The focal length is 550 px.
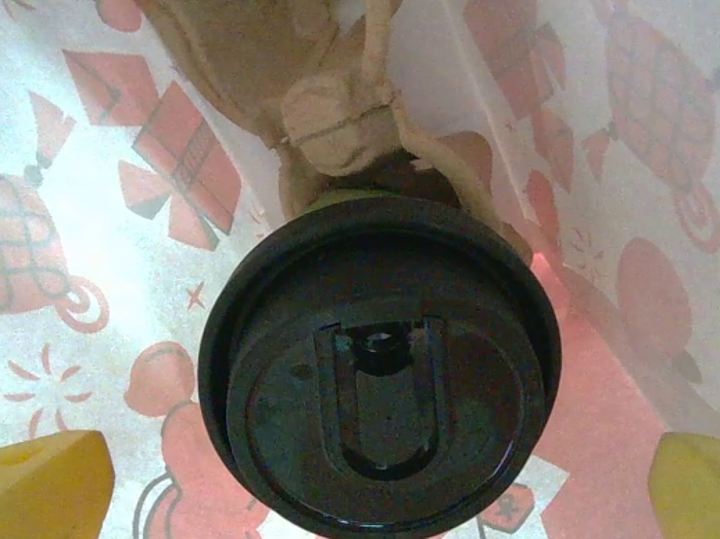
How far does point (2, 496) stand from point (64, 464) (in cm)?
1.3

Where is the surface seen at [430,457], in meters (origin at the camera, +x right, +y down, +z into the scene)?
(0.016, 0.042, 0.121)

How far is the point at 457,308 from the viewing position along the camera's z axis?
0.352 ft

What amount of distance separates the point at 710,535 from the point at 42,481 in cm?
9.7

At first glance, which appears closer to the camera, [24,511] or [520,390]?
[24,511]

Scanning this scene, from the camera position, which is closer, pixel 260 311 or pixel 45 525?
pixel 45 525

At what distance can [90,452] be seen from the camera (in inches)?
3.59

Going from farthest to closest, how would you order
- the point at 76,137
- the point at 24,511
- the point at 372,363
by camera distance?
1. the point at 76,137
2. the point at 372,363
3. the point at 24,511

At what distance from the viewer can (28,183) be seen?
19.7 cm

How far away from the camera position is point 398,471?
0.402ft

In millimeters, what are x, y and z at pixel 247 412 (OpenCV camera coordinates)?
(-24, 31, 117)

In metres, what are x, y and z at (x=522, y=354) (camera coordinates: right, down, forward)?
(0.034, 0.018, 0.113)

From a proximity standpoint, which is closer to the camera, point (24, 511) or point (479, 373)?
point (24, 511)

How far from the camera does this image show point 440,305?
0.106 meters

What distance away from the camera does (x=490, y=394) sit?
0.384 ft

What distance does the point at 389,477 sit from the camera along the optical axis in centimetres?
12.3

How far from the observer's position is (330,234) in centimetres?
11.8

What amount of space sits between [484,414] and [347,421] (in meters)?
0.030

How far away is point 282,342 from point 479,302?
40mm

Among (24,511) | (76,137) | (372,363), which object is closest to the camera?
(24,511)

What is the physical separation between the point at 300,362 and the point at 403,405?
0.024 meters

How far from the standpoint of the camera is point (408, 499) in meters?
0.128
